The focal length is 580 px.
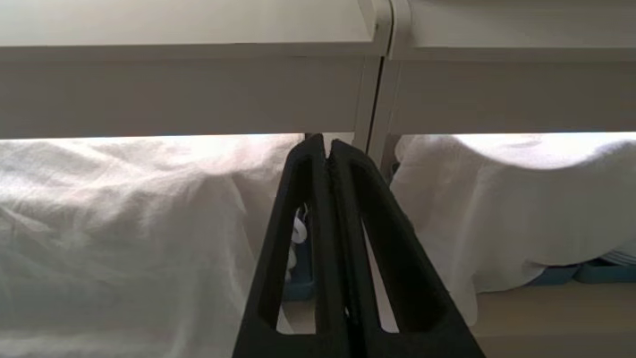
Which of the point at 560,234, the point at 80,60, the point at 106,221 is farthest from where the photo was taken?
the point at 560,234

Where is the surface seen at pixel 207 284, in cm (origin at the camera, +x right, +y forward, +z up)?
(-15.4, 79.7, -14.5)

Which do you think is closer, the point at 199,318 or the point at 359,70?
the point at 359,70

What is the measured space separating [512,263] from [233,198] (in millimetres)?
424

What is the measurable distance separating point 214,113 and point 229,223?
10.74 inches

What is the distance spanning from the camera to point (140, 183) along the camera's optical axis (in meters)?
0.771

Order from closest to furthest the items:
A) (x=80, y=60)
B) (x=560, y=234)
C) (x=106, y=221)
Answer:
(x=80, y=60) → (x=106, y=221) → (x=560, y=234)

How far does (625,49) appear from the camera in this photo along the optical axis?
0.525m

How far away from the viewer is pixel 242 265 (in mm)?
790

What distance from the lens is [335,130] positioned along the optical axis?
1.861ft

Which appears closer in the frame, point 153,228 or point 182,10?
point 182,10

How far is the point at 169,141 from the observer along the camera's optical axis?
80.1 centimetres

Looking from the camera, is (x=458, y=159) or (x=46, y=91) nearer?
(x=46, y=91)

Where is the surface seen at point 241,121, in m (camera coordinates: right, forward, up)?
(-0.072, 0.540, 0.054)

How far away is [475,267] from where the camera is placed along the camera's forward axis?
0.870m

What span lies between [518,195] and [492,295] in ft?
0.623

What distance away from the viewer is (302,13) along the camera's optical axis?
0.525 m

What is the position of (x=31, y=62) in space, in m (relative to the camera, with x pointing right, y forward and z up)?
(-0.239, 0.468, 0.097)

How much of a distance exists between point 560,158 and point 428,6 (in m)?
0.368

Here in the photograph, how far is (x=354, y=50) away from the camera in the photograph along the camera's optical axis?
1.635 feet

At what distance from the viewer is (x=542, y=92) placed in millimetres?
550

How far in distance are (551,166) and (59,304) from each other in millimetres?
703

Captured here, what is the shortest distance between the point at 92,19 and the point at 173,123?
11.3cm
